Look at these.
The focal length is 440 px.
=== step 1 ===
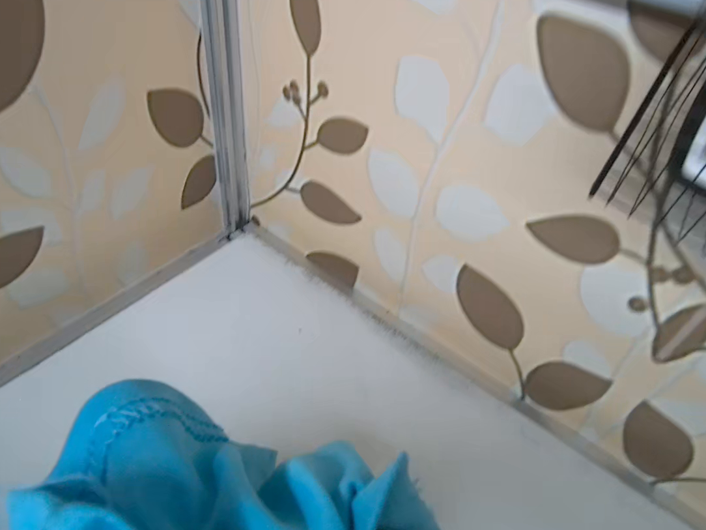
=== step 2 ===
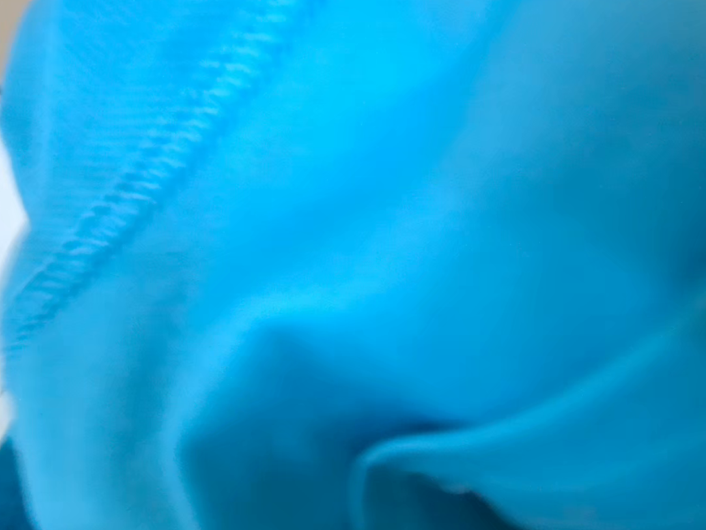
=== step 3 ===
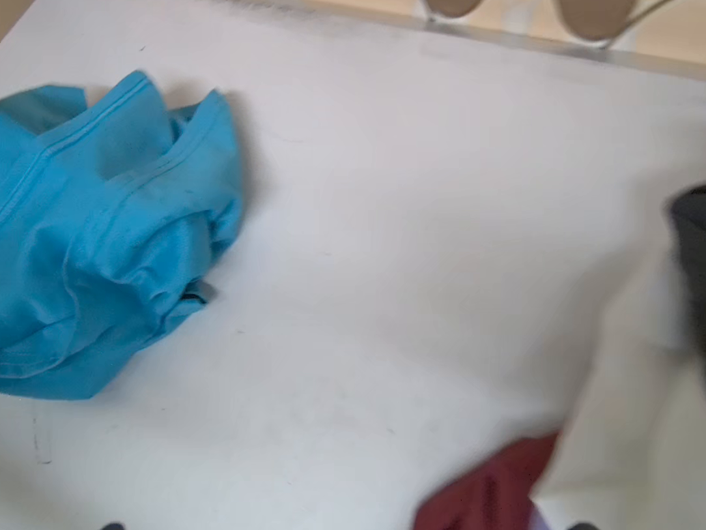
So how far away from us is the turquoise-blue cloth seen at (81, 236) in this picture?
30.1 centimeters.
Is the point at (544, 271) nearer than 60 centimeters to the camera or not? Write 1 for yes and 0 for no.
1
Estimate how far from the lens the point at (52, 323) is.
30.3 centimeters.
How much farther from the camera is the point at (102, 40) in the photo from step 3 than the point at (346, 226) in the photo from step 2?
44.2 centimeters.
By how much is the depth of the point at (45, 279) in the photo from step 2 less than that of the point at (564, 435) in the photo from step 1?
44.0 centimeters.
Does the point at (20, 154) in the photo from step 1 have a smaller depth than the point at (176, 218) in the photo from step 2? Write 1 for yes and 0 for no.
0
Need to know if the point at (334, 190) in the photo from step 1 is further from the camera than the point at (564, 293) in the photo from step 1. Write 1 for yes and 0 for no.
1
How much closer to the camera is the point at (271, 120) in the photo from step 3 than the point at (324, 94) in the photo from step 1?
11.1 centimeters.
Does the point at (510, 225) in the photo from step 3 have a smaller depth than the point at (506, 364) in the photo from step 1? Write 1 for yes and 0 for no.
1
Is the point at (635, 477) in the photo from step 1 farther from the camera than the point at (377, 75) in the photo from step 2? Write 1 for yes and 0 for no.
1
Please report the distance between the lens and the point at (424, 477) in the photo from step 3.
26.8 centimeters.
